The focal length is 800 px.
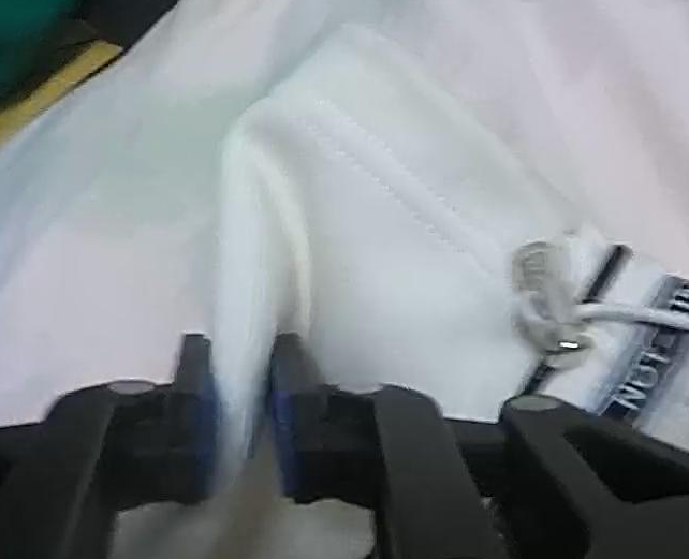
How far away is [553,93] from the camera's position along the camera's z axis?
210 mm

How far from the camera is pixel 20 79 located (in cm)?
75.3

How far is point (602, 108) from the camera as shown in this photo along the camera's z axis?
20.2 cm

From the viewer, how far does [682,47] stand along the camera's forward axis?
20.7 centimetres
